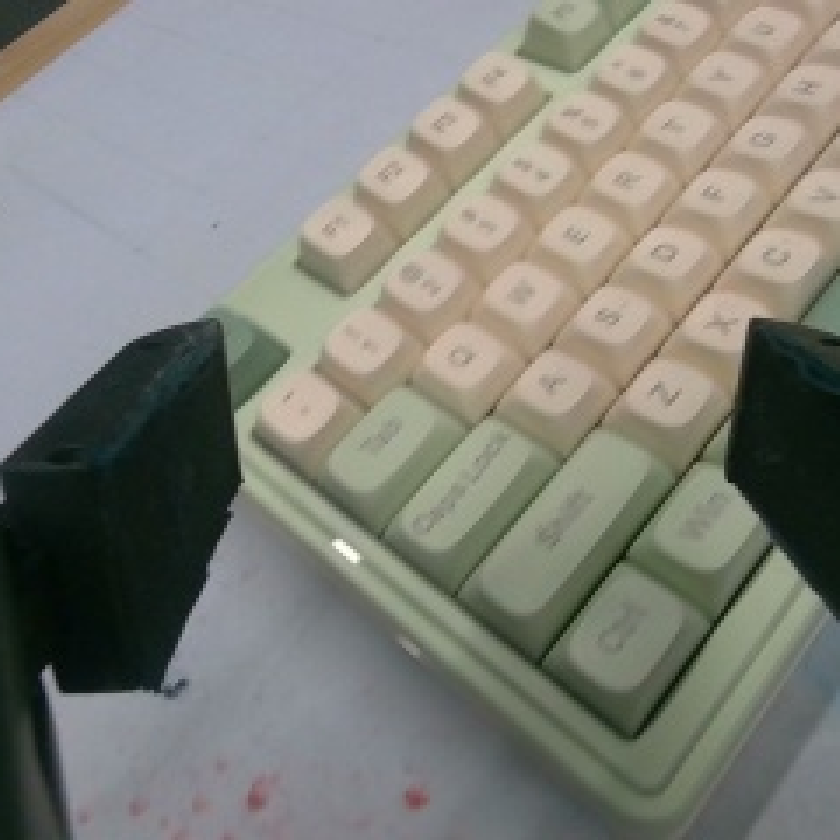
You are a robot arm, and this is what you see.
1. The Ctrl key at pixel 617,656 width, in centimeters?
1.6 centimeters
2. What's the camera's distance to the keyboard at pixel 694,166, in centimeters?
16.8 centimeters
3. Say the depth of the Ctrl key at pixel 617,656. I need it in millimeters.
117 millimeters
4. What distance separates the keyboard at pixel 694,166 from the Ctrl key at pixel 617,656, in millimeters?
110 millimeters
